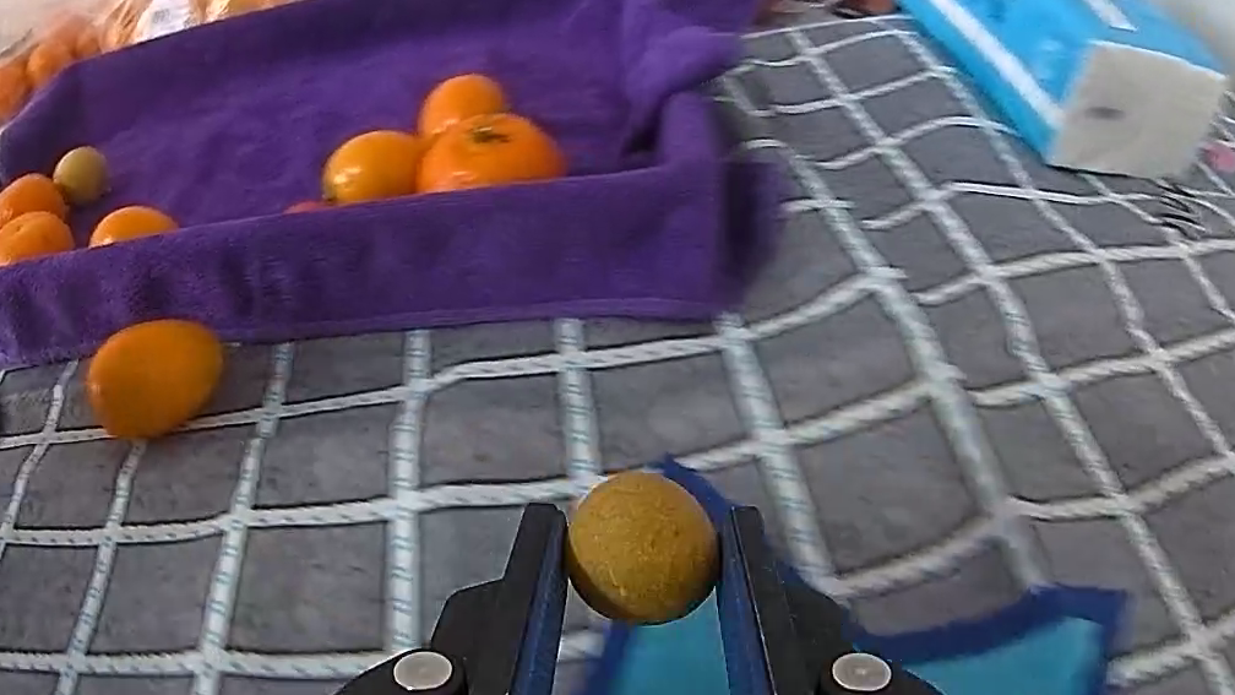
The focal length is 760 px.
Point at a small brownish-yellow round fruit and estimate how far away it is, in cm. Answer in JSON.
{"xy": [637, 533], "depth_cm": 10.8}
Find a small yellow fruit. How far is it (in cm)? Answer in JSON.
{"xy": [79, 174], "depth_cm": 25.1}
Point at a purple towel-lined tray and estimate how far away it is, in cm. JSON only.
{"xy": [222, 124], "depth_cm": 30.4}
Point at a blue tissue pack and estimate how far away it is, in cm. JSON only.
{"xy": [1080, 64], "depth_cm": 21.1}
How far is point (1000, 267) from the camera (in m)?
0.196
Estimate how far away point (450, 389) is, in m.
0.187
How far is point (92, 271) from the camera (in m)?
0.183
